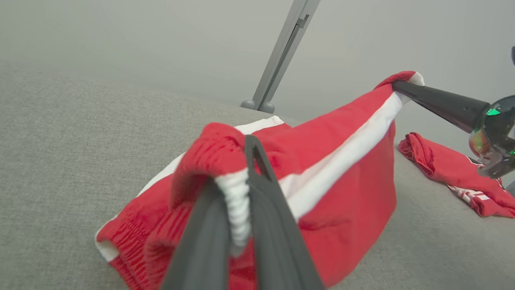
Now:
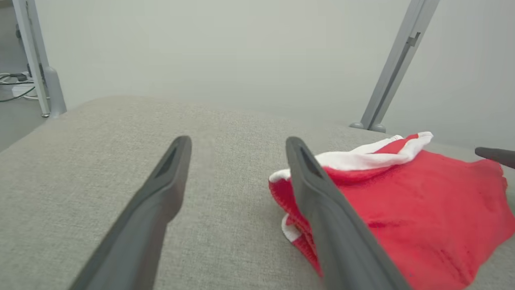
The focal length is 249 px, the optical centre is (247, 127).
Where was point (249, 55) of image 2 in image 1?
[130, 14]
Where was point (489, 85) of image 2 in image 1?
[363, 73]
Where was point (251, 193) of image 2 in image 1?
[69, 196]
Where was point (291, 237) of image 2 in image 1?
[109, 255]
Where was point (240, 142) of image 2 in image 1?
[80, 123]
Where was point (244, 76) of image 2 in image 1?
[124, 39]
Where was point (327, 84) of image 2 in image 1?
[221, 59]
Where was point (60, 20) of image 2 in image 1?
out of view
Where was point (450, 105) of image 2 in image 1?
[331, 89]
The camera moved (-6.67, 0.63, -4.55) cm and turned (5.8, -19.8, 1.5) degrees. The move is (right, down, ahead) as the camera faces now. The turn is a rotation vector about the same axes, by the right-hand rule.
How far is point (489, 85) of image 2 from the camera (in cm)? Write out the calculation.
Same point in image 1: (363, 73)
Lens distortion: too large to triangulate
Estimated depth ≈ 63.9 cm
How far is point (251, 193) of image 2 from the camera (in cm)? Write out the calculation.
Same point in image 1: (69, 196)
Lens distortion: small
Without the rotation = (69, 196) rotated by (-5.8, 19.8, -1.5) degrees = (175, 214)
Parallax in x = 175 − 251 = -76 px
Pixels from centre = 175 − 247 = -72 px
Depth = (focal length × move right − pixels from centre × move ahead) ÷ parallax = (249 × (-6.67) − (-72) × (-4.55)) ÷ (-76) = (-1660.83 − 327.6) ÷ (-76) = -1988.43 ÷ (-76) = 26.2 cm
